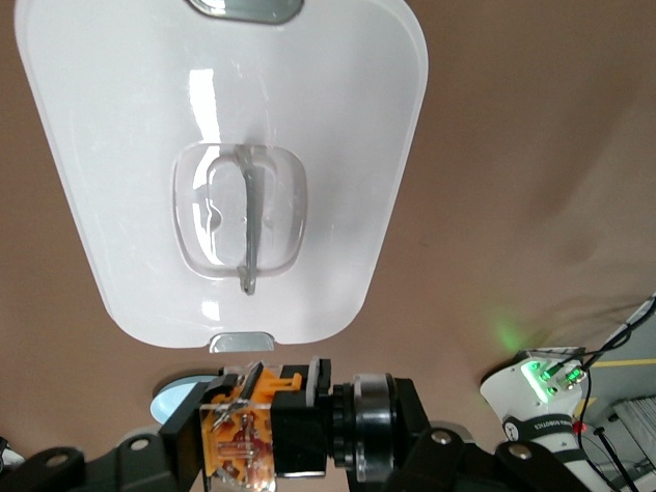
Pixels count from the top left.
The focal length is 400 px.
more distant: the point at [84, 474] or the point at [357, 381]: point at [357, 381]
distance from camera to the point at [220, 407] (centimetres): 12.9
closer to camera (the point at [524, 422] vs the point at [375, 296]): point at [375, 296]
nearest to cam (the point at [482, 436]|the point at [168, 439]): point at [168, 439]
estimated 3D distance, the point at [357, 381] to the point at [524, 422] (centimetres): 78.2
